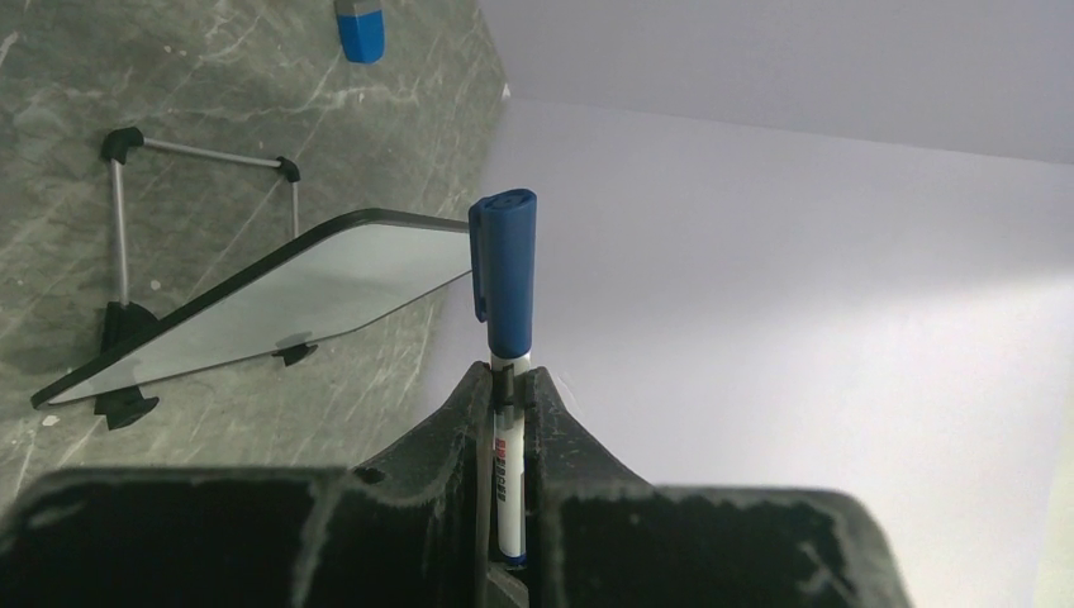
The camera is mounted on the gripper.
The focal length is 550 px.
How far is it from the blue eraser at (x=367, y=32) over to the blue pen cap at (x=504, y=212)? -> 17.9 in
Set the gripper width for the blue pen cap at (x=504, y=212): how wide is it? -> 0.5 in
Please report the distance between the lens and the blue pen cap at (x=504, y=212). -> 4.3 in
what depth is the blue eraser at (x=367, y=32) at -> 18.8 in
